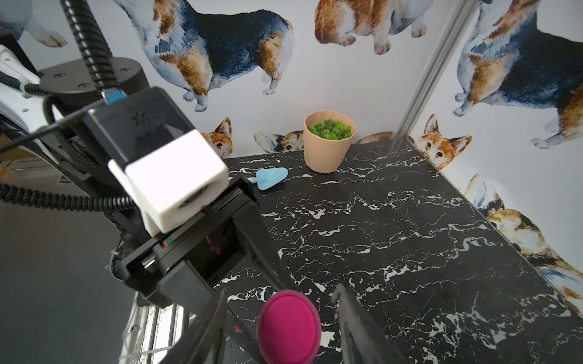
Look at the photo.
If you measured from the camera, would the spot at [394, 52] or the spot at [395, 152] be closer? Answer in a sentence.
Between the spot at [394, 52] and the spot at [395, 152], the lens is nearest to the spot at [394, 52].
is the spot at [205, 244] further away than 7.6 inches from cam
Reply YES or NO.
NO.
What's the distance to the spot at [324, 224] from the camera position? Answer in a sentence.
The photo places the spot at [324, 224] at a depth of 19 inches.
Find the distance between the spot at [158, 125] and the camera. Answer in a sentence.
The camera sees the spot at [158, 125] at a depth of 3 inches.
